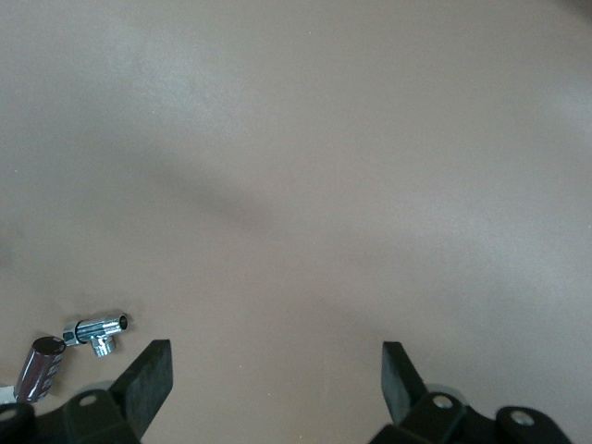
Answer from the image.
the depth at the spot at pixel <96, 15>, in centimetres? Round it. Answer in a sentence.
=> The spot at pixel <96, 15> has a depth from the camera of 33 centimetres.
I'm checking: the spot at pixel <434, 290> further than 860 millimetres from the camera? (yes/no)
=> No
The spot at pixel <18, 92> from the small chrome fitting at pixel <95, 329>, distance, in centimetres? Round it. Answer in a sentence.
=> A string stretched from the spot at pixel <18, 92> to the small chrome fitting at pixel <95, 329> would measure 24 centimetres.
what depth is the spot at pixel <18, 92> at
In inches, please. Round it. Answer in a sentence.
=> In this image, the depth of the spot at pixel <18, 92> is roughly 13 inches.
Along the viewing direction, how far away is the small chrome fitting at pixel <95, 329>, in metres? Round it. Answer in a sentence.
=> The small chrome fitting at pixel <95, 329> sits 0.35 metres from the camera.
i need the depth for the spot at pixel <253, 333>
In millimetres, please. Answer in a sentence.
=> The z-distance from the camera to the spot at pixel <253, 333> is 364 millimetres.
